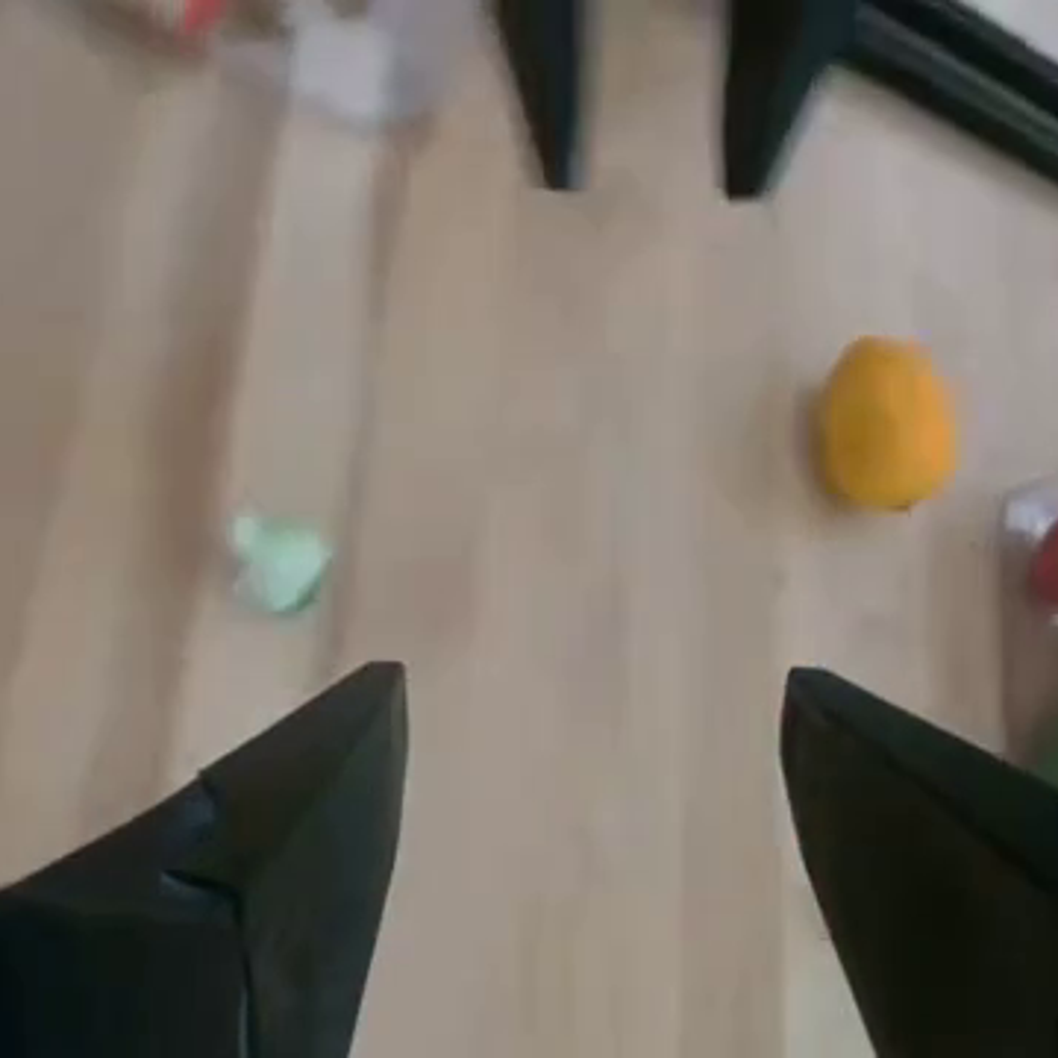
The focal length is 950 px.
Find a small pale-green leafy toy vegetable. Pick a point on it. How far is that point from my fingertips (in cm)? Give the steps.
Where the fingertips would meet: pixel (611, 697), depth ≈ 10.9 cm
Small pale-green leafy toy vegetable: pixel (283, 553), depth ≈ 31.2 cm
Ahead = object depth − fingertip depth = 31.2 − 10.9 = 20.3 cm
Right of the fingertips ≈ -8.8 cm
Down from the fingertips ≈ -1.2 cm
Distance = √(ahead² + right² + down²) = √(20.3² + (-8.8)² + (-1.2)²) = 22.2 cm
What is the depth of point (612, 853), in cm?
34.2
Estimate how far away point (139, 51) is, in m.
0.329
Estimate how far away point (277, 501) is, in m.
0.315
